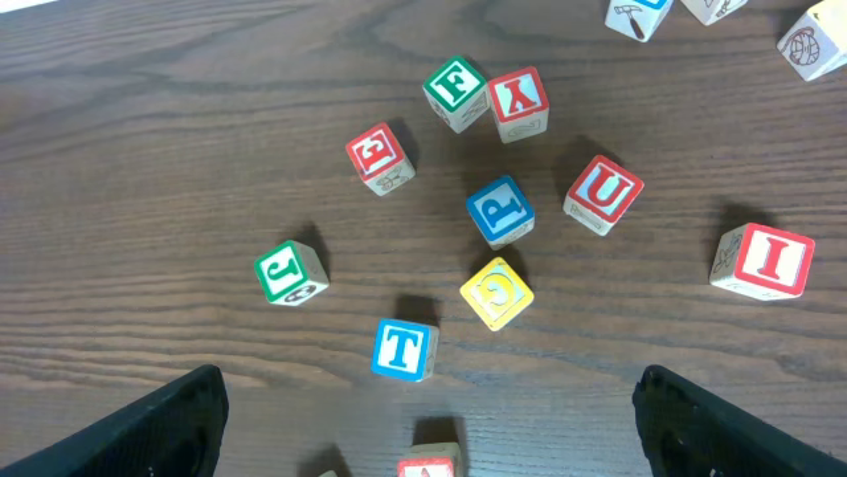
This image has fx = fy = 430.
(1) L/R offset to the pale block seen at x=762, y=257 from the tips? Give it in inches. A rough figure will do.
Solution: right: 7
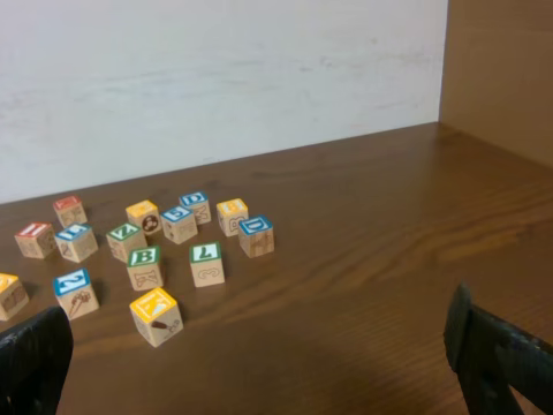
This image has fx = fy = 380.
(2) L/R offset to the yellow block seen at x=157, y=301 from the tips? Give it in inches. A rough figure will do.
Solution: left: 3
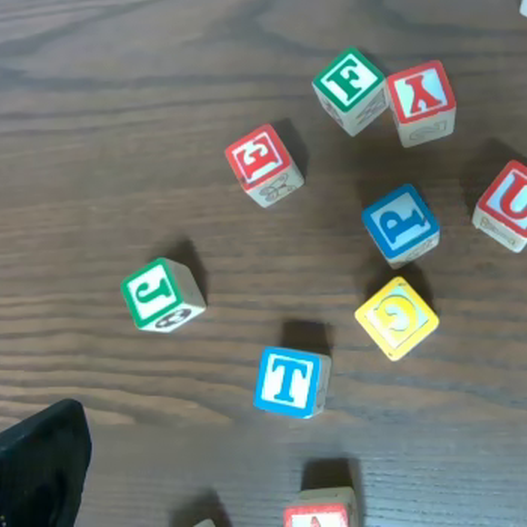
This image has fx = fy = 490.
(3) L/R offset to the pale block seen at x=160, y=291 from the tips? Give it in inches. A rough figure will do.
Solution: left: 3
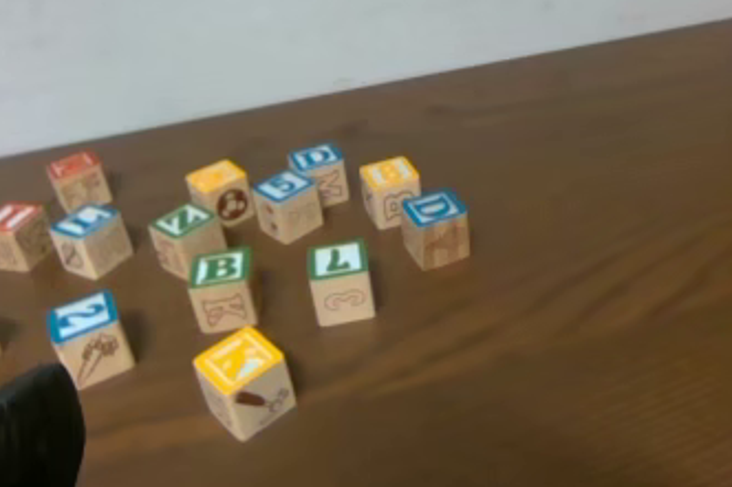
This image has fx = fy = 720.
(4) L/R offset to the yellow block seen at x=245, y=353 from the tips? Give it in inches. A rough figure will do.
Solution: left: 3
